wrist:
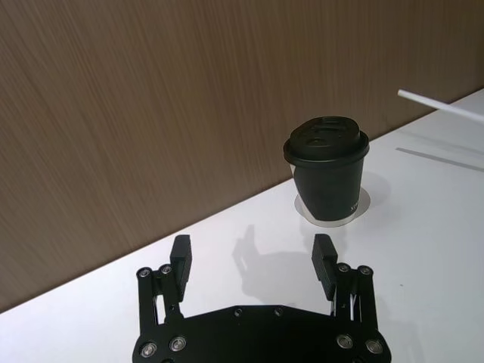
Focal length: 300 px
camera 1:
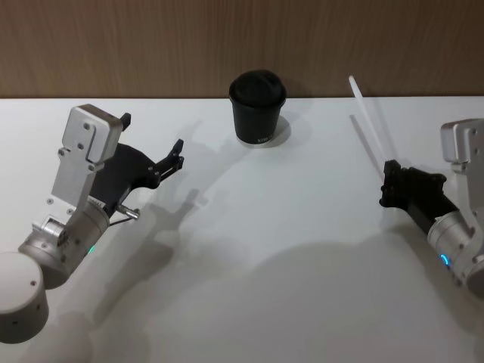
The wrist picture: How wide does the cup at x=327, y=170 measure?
7.8 centimeters.
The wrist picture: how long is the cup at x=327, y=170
11.7 centimeters.
